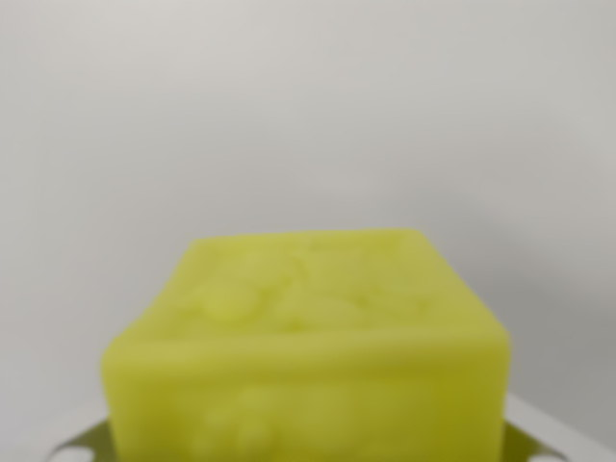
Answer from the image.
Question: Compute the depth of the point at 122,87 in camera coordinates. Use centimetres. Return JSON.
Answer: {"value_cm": 21.2}

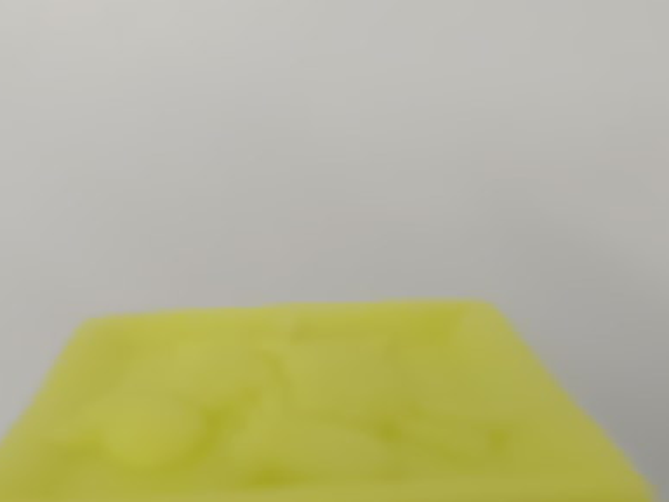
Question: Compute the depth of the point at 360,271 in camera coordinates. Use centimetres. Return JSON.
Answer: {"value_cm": 36.2}

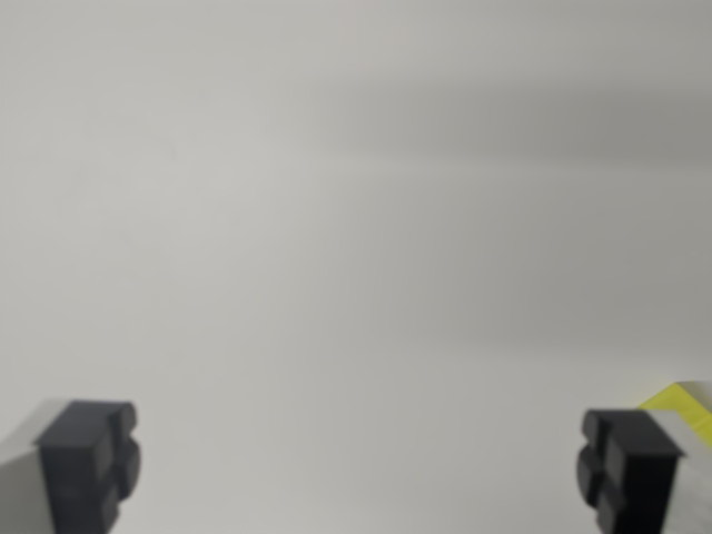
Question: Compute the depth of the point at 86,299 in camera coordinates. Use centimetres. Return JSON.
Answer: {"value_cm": 45.3}

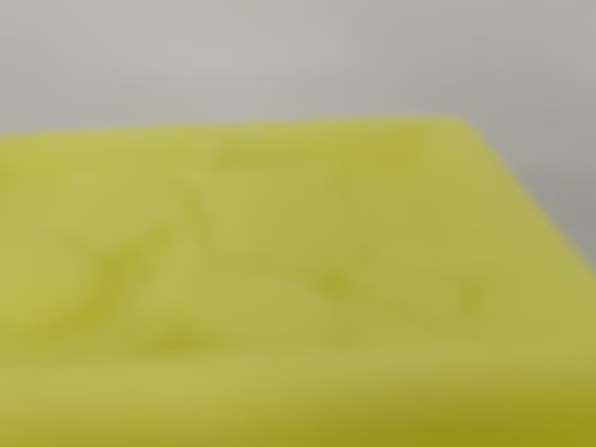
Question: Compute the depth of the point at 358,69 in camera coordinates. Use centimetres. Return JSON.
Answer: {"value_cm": 15.2}

